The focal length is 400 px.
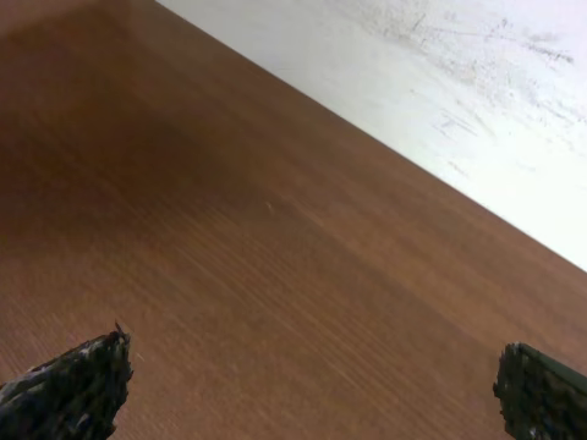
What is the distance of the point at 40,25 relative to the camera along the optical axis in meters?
0.517

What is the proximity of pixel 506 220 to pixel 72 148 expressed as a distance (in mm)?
462

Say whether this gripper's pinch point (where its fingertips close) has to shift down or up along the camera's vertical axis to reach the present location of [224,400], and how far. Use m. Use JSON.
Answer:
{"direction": "down", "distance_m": 0.097}

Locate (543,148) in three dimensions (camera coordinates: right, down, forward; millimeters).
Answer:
(234, -67, 352)

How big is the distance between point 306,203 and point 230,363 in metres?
0.172

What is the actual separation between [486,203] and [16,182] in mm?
471

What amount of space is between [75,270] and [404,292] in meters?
0.282

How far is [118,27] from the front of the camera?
536mm

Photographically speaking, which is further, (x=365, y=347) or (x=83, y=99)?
(x=83, y=99)

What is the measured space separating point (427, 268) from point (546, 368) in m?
0.310

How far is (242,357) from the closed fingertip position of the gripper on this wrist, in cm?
23.2

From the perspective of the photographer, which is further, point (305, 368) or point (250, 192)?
point (250, 192)

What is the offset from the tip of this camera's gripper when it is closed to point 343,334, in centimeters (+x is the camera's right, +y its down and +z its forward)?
(3.6, 6.2, 23.5)

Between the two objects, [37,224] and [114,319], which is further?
[37,224]

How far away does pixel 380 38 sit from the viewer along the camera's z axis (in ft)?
1.288

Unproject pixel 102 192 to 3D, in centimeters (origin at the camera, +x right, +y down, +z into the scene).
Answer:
(-17.8, -2.6, 38.3)

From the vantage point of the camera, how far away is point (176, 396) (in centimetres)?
29.0

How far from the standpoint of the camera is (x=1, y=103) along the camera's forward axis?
43.3 cm

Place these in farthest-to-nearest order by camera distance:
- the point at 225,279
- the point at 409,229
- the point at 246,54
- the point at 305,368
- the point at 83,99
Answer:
1. the point at 246,54
2. the point at 83,99
3. the point at 409,229
4. the point at 225,279
5. the point at 305,368

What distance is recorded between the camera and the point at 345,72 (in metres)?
0.446

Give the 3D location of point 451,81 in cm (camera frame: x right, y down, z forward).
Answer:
(15.3, -13.4, 37.2)

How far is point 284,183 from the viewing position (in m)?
0.416

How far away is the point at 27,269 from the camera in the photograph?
0.333m

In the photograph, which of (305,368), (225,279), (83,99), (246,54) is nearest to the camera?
(305,368)

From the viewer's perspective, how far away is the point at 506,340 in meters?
0.342

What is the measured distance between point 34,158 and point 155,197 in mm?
124

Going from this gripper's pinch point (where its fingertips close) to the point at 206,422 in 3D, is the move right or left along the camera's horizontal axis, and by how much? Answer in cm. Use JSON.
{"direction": "left", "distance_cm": 6.7}
